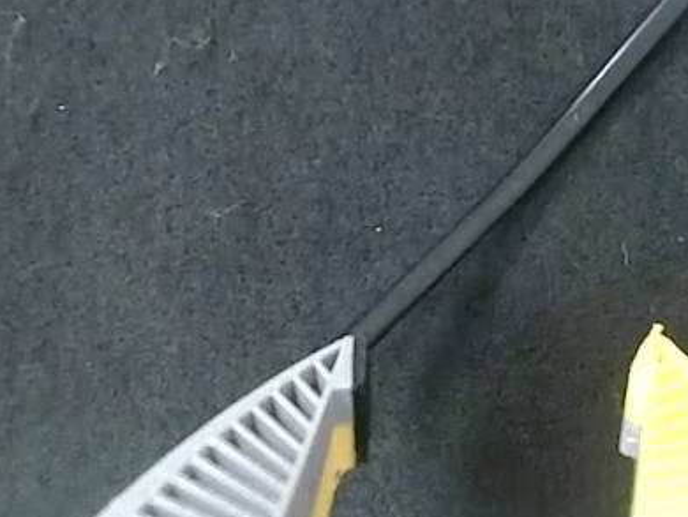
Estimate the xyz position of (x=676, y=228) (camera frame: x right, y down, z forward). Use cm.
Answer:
(5.9, -0.5, 14.0)

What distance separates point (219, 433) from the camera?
104 millimetres

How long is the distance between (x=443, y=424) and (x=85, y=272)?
0.257 feet

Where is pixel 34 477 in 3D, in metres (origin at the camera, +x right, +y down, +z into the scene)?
(-0.060, 0.043, 0.164)

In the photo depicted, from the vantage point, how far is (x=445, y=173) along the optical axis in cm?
15.2

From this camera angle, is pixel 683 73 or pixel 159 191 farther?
pixel 159 191

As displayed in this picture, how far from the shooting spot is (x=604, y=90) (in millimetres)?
146

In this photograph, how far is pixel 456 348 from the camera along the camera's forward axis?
0.482ft

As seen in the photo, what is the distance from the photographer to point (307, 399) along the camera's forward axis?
0.112 m

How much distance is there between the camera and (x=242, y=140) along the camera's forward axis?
163mm

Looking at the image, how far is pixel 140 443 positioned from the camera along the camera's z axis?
159mm

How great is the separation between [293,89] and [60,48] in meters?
0.054

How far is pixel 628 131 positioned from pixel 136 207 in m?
0.098

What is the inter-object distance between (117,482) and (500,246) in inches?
3.40

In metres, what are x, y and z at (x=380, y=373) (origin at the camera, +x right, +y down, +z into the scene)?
(0.007, 0.021, 0.150)

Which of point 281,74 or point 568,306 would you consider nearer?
point 568,306

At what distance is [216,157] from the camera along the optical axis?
16.4cm

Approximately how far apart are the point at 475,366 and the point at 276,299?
0.133 ft

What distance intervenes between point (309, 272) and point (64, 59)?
0.072 metres

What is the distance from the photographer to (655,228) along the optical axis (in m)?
0.141
